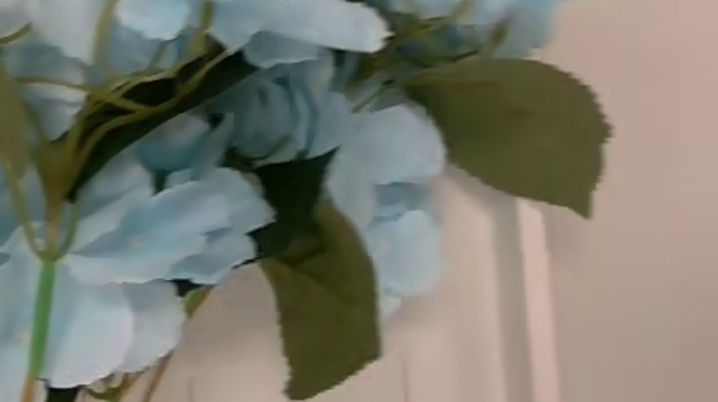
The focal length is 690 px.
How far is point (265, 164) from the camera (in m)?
0.25
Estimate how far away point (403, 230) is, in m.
0.29
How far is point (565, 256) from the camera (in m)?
0.37
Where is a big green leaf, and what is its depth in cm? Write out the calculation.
Pixel: (516, 127)
Endpoints: (411, 94), (601, 150)
Apparent size = sqrt((601 - 411)**2 + (150 - 94)**2) = 198 px
Physical size ~ 8.1 cm
Depth = focal length * physical size / apparent size = 690 * 8.1 / 198 = 28.2 cm
